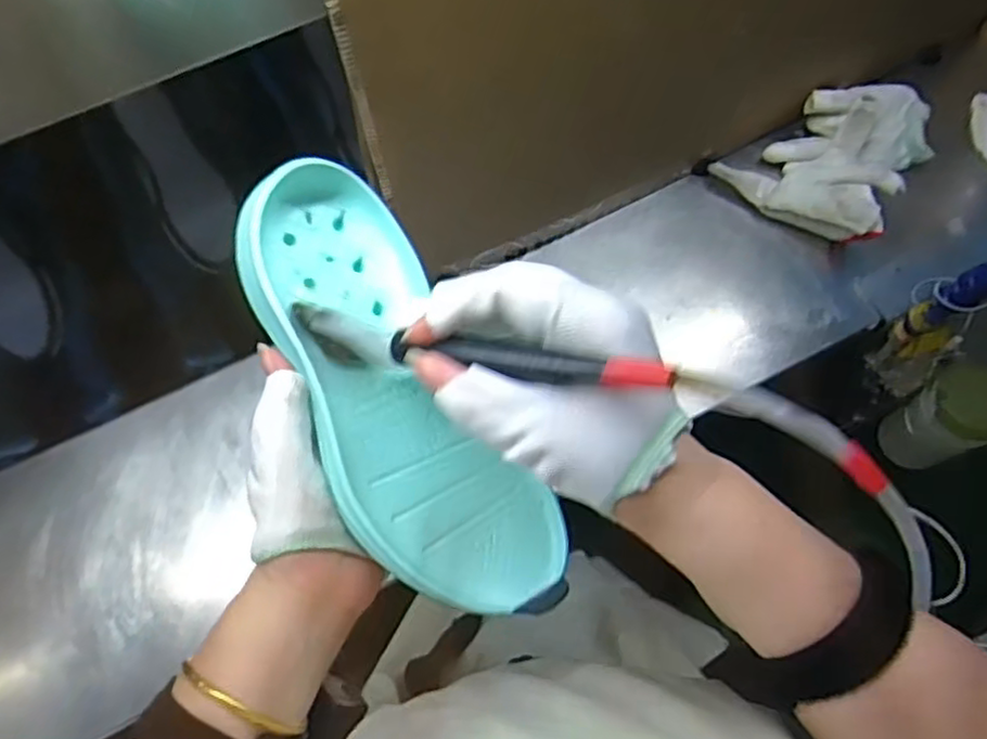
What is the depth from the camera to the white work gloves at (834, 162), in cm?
68.6
